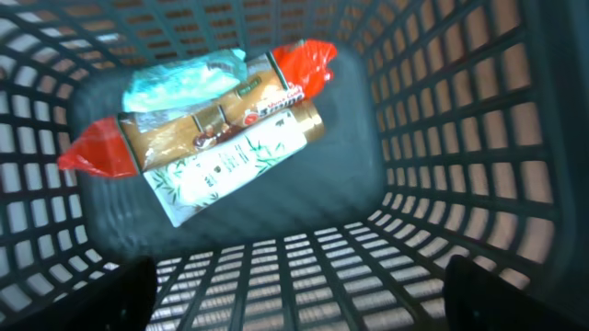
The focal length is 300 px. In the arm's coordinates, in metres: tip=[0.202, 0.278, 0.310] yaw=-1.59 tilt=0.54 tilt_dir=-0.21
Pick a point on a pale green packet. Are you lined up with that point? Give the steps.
Pale green packet: pixel (182, 83)
Going straight down, the gripper lands at: (268, 210)
Gap right in the picture ≈ -0.094 m
Gap up in the picture ≈ 0.136 m
Picture right, in the arm's axes = (cos(yaw), sin(yaw)) = (cos(-1.59), sin(-1.59)) = (-0.019, -1.000)
Picture up, in the arm's axes = (-sin(yaw), cos(yaw)) = (1.000, -0.019)
Move = gap right * picture right + gap up * picture up = -0.094 * (-0.019, -1.000) + 0.136 * (1.000, -0.019) = (0.138, 0.091) m
Target = tip + move = (0.202, 0.278) + (0.138, 0.091) = (0.340, 0.369) m
Length of the move = sqrt(0.138^2 + 0.091^2) = 0.165 m
Lined up (within 0.02 m)? 0.165 >= 0.02, so no
